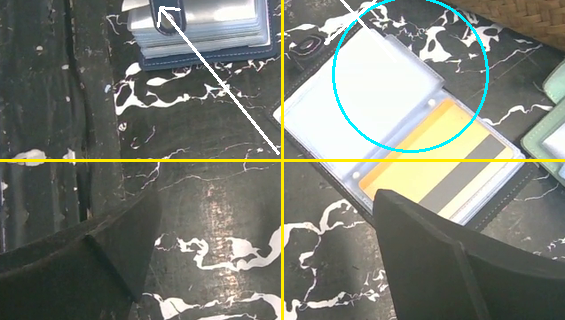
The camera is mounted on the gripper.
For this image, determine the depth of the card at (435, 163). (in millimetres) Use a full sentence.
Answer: From the lens, the card at (435, 163) is about 252 mm away.
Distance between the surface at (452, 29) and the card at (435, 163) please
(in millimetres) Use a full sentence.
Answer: A straight line from the surface at (452, 29) to the card at (435, 163) would be 103 mm long.
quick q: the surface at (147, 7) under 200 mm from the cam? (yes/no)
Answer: no
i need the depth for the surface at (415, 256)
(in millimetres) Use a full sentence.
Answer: Judging by eye, the surface at (415, 256) is 108 mm from the camera.
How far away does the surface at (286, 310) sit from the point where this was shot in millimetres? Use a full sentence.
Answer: From the lens, the surface at (286, 310) is about 258 mm away.
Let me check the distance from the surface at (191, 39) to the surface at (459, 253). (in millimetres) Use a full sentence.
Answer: Going straight from the surface at (191, 39) to the surface at (459, 253) covers 232 mm.
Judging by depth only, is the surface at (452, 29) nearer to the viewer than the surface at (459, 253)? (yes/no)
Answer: no
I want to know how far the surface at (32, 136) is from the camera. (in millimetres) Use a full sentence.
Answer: In this image, the depth of the surface at (32, 136) is roughly 293 mm.
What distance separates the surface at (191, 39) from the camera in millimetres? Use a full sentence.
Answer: The surface at (191, 39) lies at roughly 265 mm from the camera.
